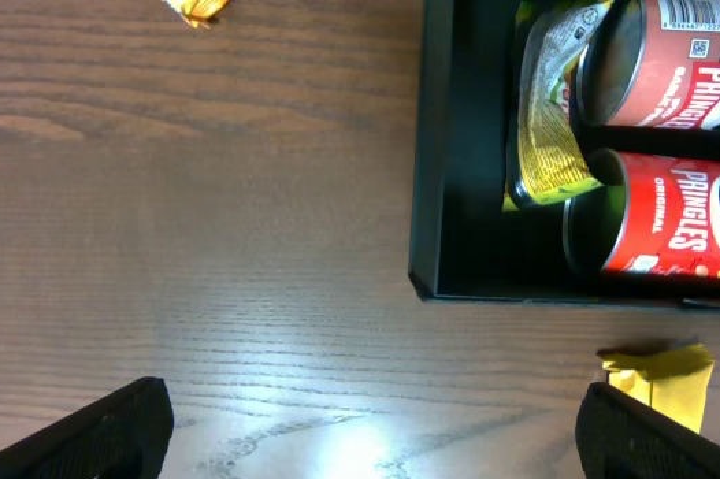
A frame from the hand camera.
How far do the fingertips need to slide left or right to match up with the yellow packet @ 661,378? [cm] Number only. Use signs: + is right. 16.9
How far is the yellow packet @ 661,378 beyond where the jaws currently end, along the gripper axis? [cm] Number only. 12.6
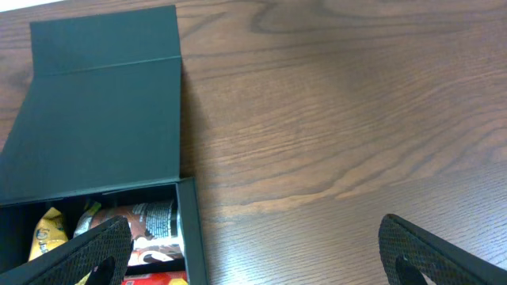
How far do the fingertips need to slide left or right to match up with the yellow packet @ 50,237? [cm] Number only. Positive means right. -21.9
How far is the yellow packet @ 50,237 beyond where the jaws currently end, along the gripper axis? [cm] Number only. 13.5
